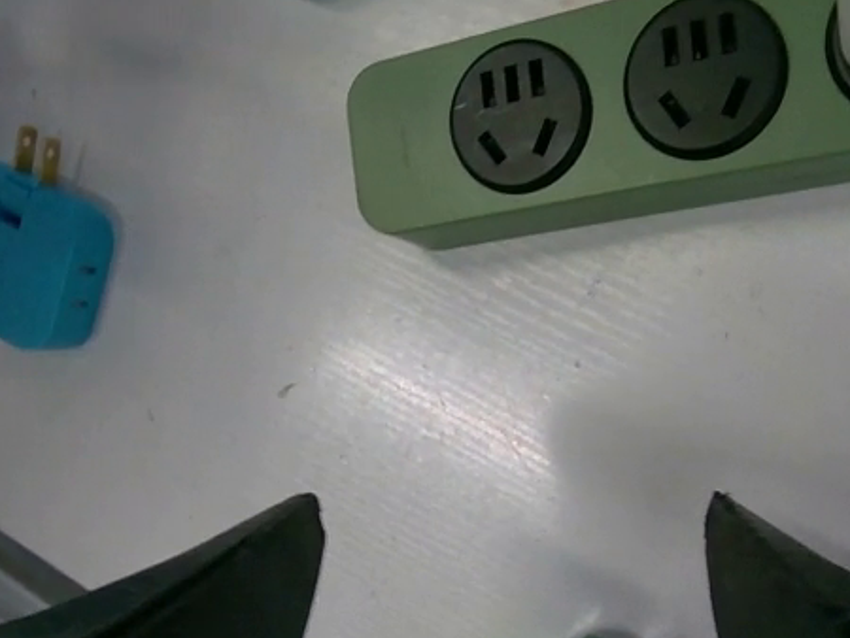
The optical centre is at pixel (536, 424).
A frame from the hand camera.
Q: Could you estimate how far the blue plug is from the gripper's fingertips in each direction? Please give signed x, y, z in cm, where the axes are x right, y down, z forward.
A: -17.2, -8.0, 10.5
